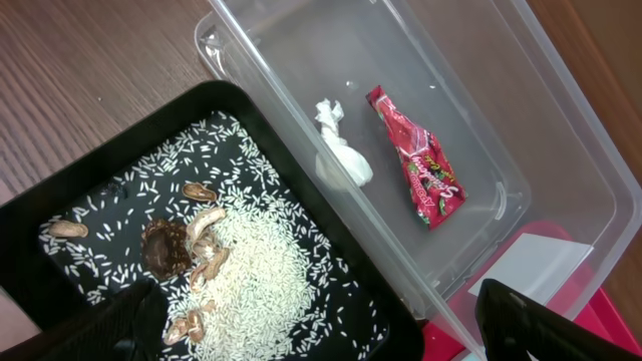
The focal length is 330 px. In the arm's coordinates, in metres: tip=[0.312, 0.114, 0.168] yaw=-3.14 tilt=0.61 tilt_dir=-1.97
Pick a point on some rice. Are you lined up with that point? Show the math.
Rice: at (251, 271)
Where the gripper would land if lowered straight down: (261, 243)
Error right in the picture ≈ -0.007 m
Error up in the picture ≈ -0.021 m
Picture right, in the arm's axes = (cos(yaw), sin(yaw)) = (cos(-3.14), sin(-3.14)) = (-1.000, -0.002)
Picture up, in the arm's axes = (-sin(yaw), cos(yaw)) = (0.002, -1.000)
Move = error right × picture right + error up × picture up = -0.007 × (-1.000, -0.002) + (-0.021) × (0.002, -1.000) = (0.007, 0.021) m
Target = tip + move = (0.312, 0.114) + (0.007, 0.021) = (0.319, 0.135) m
Distance to move = √(0.007² + 0.021²) = 0.022 m
Lined up (within 0.02 m)? 0.022 ≥ 0.02, so no
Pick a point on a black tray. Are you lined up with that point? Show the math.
Black tray: at (120, 150)
Where the gripper would land if lowered straight down: (261, 243)
Error right in the picture ≈ -0.100 m
Error up in the picture ≈ 0.066 m
Picture right, in the arm's axes = (cos(yaw), sin(yaw)) = (cos(-3.14), sin(-3.14)) = (-1.000, -0.002)
Picture up, in the arm's axes = (-sin(yaw), cos(yaw)) = (0.002, -1.000)
Move = error right × picture right + error up × picture up = -0.100 × (-1.000, -0.002) + 0.066 × (0.002, -1.000) = (0.100, -0.066) m
Target = tip + move = (0.312, 0.114) + (0.100, -0.066) = (0.412, 0.048) m
Distance to move = √(0.100² + (-0.066)²) = 0.120 m
Lined up (within 0.02 m)? 0.120 ≥ 0.02, so no
